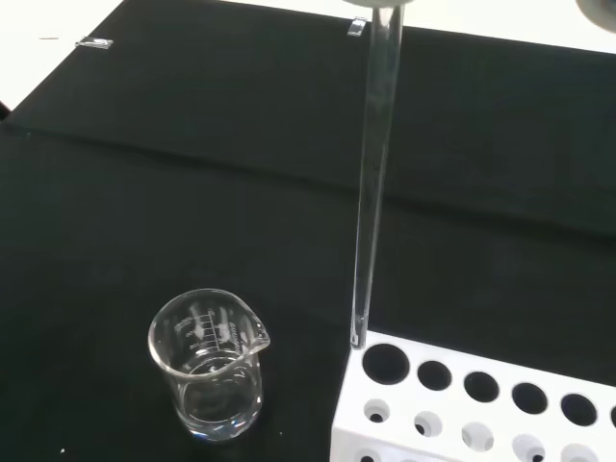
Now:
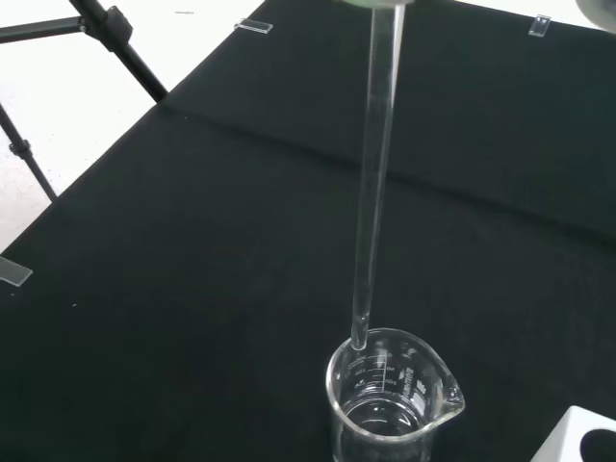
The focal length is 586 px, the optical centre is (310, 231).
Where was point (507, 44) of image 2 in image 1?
[330, 45]
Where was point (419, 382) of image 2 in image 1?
[241, 334]
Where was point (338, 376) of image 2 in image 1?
[161, 340]
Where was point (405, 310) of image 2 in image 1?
[242, 282]
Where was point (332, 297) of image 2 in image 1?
[176, 280]
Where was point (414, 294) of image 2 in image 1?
[250, 267]
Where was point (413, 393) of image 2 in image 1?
[241, 345]
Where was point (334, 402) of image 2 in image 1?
[155, 356]
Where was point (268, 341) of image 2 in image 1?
[116, 326]
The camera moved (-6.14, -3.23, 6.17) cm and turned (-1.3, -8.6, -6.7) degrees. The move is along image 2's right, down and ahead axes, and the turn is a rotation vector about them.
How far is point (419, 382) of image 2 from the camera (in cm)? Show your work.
In image 1: (241, 334)
Lens distortion: small
Corrected for the turn = (241, 334) rotated by (1.3, 8.6, 6.7) degrees = (319, 316)
Disparity in x = 319 - 419 = -100 px
Pixels from centre = 319 - 310 = 9 px
Depth = (focal length · move right - pixels from centre · move ahead) / disparity = (586 · (-6.14) - 9 · 6.17) / (-100) = (-3598.04 - 55.53) / (-100) = -3653.57 / (-100) = 36.5 cm
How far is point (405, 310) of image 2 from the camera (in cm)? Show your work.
In image 1: (242, 282)
Lens distortion: small
Corrected for the turn = (242, 282) rotated by (1.3, 8.6, 6.7) degrees = (325, 265)
Disparity in x = 325 - 405 = -80 px
Pixels from centre = 325 - 310 = 15 px
Depth = (focal length · move right - pixels from centre · move ahead) / disparity = (586 · (-6.14) - 15 · 6.17) / (-80) = (-3598.04 - 92.55) / (-80) = -3690.59 / (-80) = 46.1 cm
